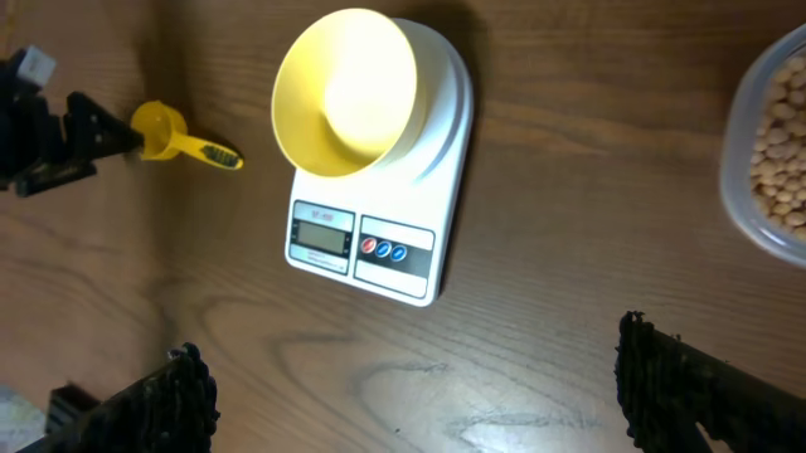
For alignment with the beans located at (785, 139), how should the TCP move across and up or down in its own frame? Right by 18.2 centimetres; up by 2.8 centimetres
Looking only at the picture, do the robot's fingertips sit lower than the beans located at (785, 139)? Yes
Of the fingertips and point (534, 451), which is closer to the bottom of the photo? Point (534, 451)
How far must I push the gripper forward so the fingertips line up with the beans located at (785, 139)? 12.0 centimetres
